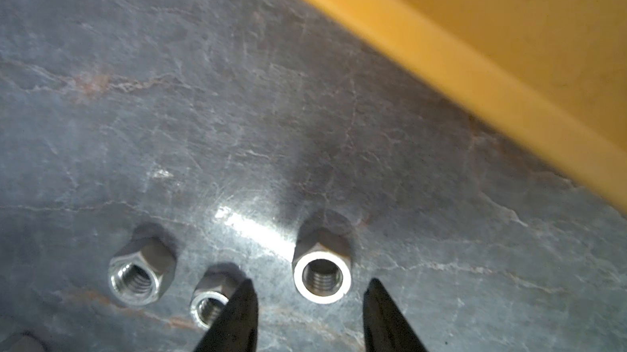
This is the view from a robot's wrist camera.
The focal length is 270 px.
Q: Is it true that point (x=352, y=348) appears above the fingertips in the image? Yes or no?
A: No.
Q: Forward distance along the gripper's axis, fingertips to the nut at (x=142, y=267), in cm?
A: Estimated 2.1 cm.
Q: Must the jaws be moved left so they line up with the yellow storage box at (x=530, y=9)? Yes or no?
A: No.
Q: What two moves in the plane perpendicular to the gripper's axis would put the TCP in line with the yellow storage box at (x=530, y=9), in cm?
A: You'd move 7.2 cm to the right and 8.6 cm up.
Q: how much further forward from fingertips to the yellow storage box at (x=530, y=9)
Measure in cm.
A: Around 3.4 cm forward.
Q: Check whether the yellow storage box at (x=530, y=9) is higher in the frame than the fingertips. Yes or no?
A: Yes.
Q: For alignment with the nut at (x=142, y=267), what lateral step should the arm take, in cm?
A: Best guess: 7.5 cm to the left.
